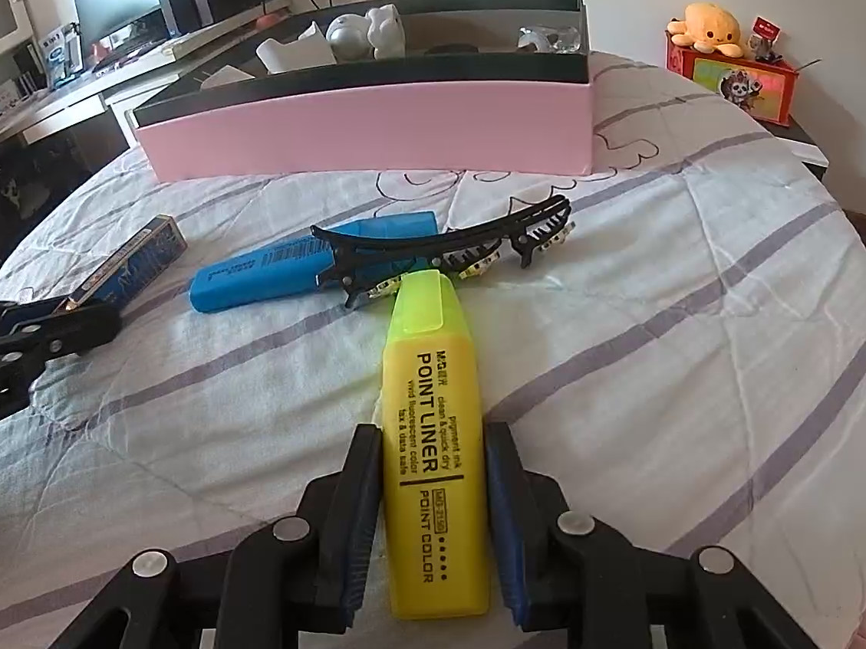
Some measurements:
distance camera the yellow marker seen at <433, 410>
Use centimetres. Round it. 11cm.
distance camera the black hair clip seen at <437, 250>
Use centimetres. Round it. 16cm.
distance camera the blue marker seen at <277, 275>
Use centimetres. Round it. 17cm.
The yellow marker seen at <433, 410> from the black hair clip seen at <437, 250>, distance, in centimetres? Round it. 6cm.
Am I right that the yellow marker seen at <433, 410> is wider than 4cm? No.
